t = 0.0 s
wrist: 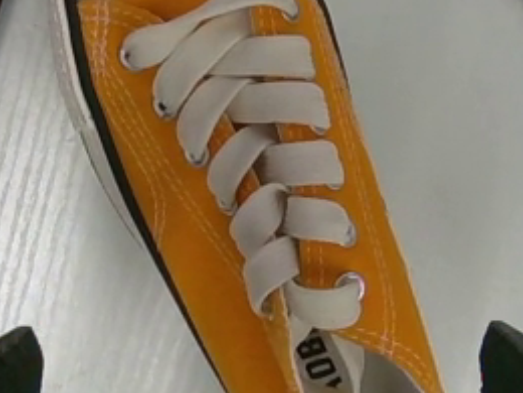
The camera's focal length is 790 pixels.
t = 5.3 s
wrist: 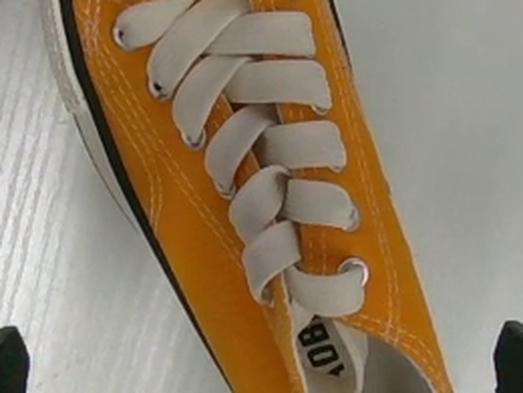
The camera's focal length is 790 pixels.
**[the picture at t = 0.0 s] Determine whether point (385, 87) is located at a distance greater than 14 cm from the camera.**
Yes

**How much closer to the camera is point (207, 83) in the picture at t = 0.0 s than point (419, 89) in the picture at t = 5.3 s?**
5.4 cm

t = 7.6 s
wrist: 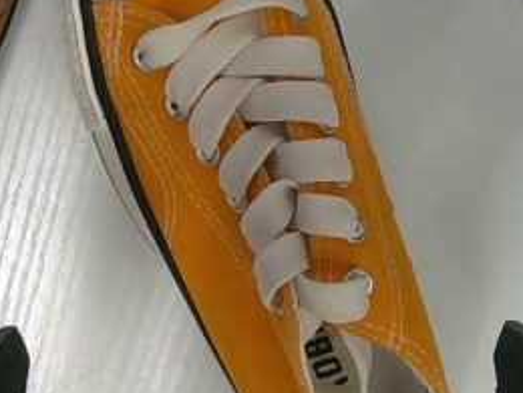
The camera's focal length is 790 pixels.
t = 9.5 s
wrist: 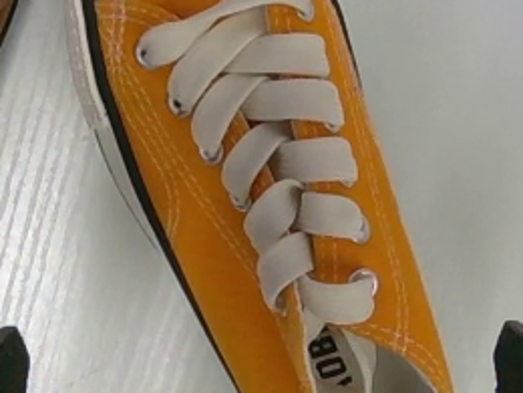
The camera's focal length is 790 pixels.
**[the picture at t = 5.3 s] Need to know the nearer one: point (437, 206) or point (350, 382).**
Point (350, 382)

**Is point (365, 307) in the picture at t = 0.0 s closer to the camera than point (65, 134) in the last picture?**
Yes

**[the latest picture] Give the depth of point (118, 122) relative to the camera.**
24.8 cm

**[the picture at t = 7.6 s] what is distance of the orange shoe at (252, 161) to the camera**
22.8 cm

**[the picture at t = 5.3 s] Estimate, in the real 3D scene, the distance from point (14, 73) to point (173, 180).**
7.1 cm

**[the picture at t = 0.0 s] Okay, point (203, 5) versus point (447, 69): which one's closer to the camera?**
Point (203, 5)

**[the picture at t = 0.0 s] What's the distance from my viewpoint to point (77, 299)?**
27.5 cm

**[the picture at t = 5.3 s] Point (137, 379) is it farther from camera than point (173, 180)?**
Yes

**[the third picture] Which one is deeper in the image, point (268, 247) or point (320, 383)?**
Point (320, 383)

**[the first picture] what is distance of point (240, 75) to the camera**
22.5 cm

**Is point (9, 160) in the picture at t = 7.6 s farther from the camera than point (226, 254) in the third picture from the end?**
Yes

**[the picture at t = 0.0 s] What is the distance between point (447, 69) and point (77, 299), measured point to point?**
15.5 cm

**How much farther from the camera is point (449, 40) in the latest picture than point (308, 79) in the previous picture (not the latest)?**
5.8 cm

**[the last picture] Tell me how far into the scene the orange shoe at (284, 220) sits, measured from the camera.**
22.0 cm

